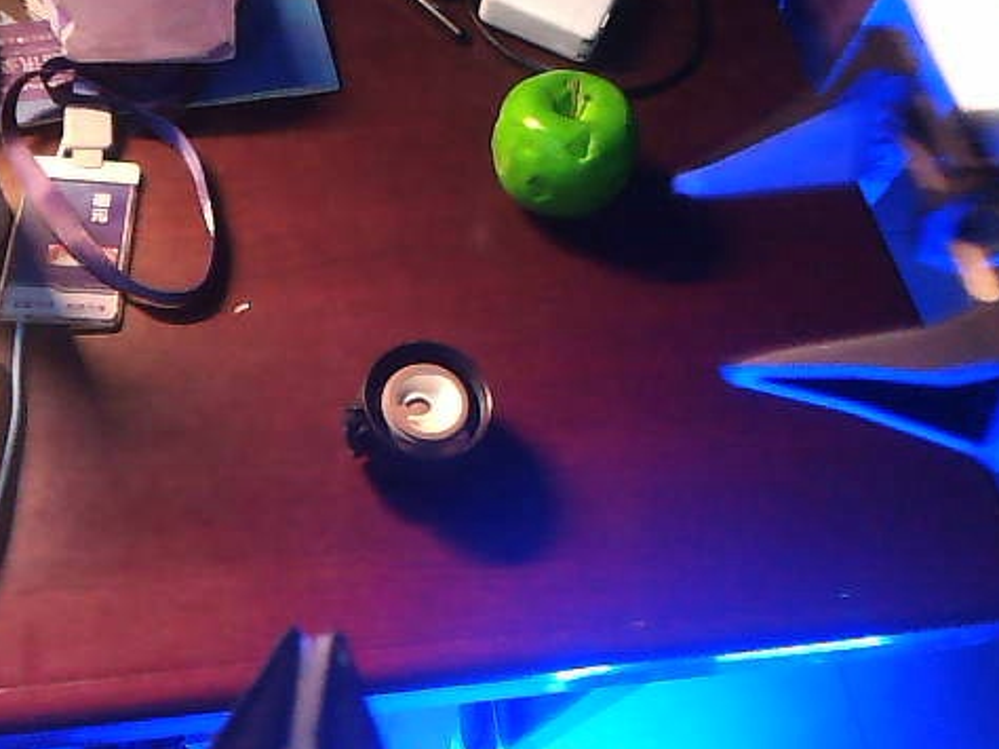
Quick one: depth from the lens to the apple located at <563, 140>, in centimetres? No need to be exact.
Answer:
~50 centimetres
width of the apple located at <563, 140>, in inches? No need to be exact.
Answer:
~3 inches
